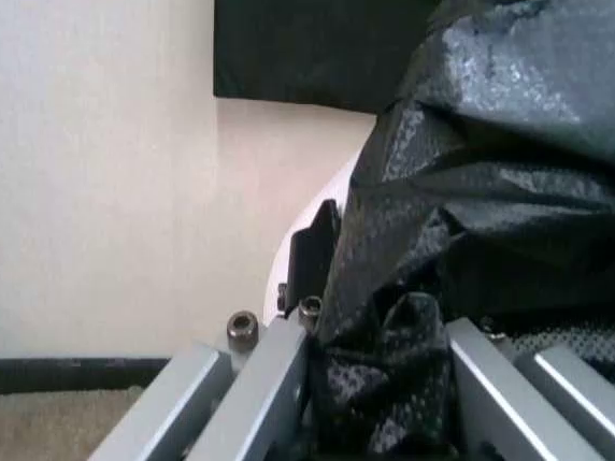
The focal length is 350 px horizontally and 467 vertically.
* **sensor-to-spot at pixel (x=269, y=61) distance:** 354 mm
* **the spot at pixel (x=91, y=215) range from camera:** 438 mm
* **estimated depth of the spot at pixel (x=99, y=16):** 339 mm
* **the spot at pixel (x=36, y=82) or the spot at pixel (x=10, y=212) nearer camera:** The spot at pixel (x=36, y=82)
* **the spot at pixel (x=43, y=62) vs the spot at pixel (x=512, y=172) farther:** The spot at pixel (x=43, y=62)
